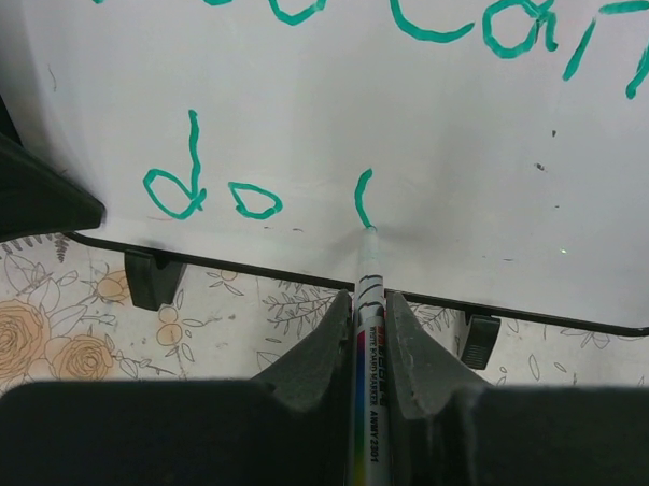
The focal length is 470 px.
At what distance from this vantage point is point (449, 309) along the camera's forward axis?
23.7cm

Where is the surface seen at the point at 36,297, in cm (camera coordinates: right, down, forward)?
(-14.6, 2.8, 25.2)

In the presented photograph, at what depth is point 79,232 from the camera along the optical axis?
0.771 ft

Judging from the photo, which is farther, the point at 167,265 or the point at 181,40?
the point at 167,265

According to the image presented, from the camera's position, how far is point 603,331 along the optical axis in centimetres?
21.6

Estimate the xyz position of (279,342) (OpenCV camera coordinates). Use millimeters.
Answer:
(-22, 50, 238)

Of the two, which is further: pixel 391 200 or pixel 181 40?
pixel 391 200

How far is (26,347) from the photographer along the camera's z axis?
0.244 meters

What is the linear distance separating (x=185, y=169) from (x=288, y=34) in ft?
0.238

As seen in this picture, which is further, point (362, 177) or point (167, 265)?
point (167, 265)

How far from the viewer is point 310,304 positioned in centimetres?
24.3

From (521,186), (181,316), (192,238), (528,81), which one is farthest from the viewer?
(181,316)

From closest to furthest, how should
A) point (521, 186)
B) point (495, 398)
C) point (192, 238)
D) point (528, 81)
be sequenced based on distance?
1. point (495, 398)
2. point (528, 81)
3. point (521, 186)
4. point (192, 238)

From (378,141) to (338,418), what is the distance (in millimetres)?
117

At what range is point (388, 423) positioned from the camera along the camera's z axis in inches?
3.90

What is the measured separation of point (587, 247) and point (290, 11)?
0.148 metres

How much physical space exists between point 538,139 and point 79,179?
0.190 metres

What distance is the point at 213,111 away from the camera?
17.8cm

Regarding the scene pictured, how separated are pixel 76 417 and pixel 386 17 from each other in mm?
143

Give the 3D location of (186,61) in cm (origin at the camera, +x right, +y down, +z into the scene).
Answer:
(-4.7, -6.3, 16.7)

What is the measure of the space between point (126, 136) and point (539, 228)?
170mm

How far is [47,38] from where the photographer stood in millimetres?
171

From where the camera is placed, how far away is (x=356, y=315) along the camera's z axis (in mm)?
140
